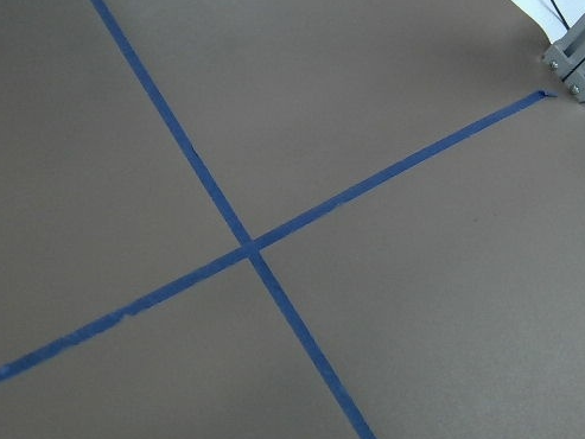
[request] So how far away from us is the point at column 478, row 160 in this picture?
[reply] Judging by eye, the point at column 478, row 160 is 50.1 centimeters from the camera.
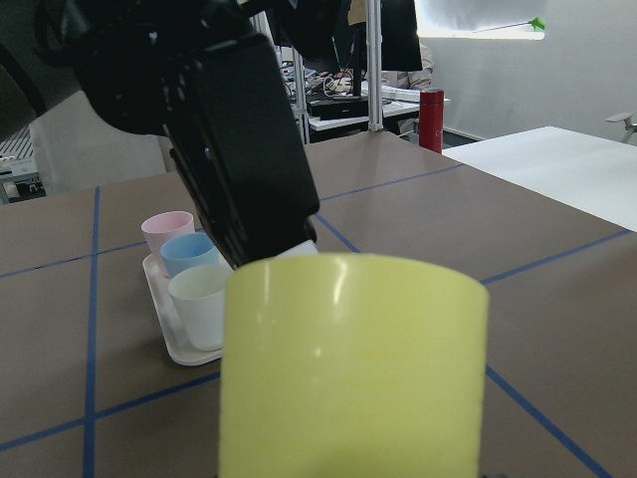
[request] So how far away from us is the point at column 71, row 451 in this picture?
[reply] Judging by eye, the point at column 71, row 451 is 44.2 centimeters from the camera.
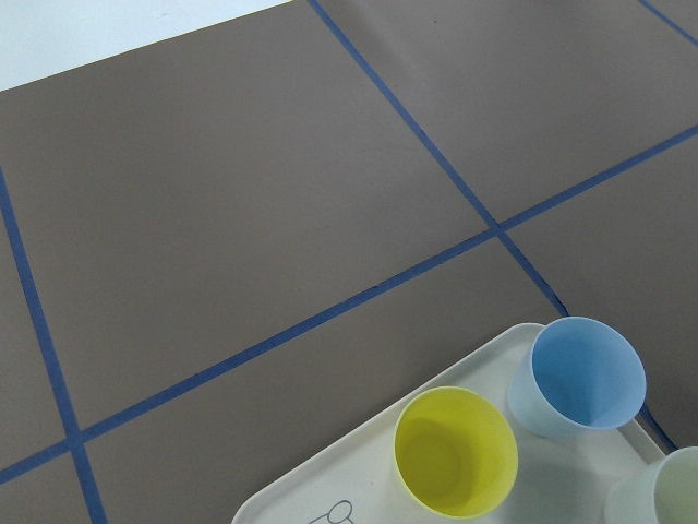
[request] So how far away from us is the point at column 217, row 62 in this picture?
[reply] Judging by eye, the point at column 217, row 62 is 58.2 centimeters from the camera.
